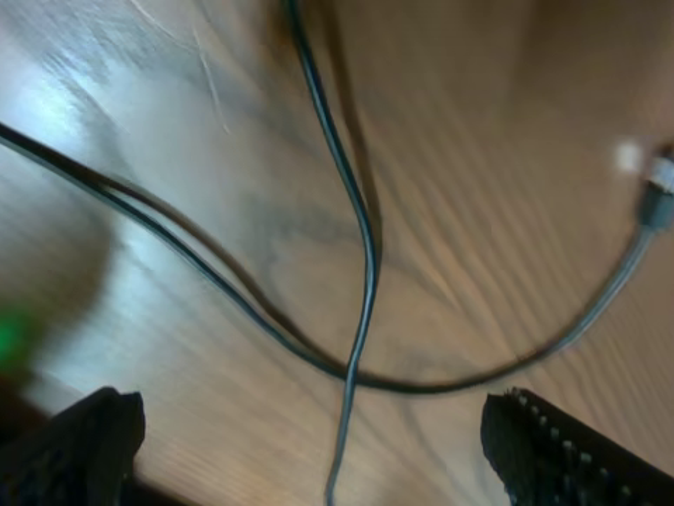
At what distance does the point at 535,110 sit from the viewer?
17.7 cm

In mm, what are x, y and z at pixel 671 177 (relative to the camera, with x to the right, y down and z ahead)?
(142, -32, 199)

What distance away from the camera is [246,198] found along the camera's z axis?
17.6cm

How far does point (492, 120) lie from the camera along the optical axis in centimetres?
17.6

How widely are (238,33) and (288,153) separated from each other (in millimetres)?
44

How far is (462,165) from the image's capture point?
0.18 meters

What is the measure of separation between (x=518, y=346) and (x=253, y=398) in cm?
14.2

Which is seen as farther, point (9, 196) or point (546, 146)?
point (546, 146)

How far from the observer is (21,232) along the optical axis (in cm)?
16.8

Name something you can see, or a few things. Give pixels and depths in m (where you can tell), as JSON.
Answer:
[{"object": "long black cables", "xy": [371, 267]}, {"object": "silver-tipped plug", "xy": [664, 184], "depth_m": 0.201}]

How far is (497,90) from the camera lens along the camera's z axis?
17.0cm

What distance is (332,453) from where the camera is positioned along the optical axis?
269 mm

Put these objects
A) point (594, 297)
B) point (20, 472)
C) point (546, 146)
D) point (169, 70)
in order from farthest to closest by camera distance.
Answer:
point (594, 297), point (546, 146), point (169, 70), point (20, 472)

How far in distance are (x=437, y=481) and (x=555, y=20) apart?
271mm

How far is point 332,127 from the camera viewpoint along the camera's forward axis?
16.6 cm

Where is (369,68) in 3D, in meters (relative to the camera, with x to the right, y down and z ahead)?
(0.011, -0.064, 0.158)

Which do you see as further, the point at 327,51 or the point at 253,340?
the point at 253,340

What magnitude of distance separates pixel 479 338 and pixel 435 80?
0.436 feet
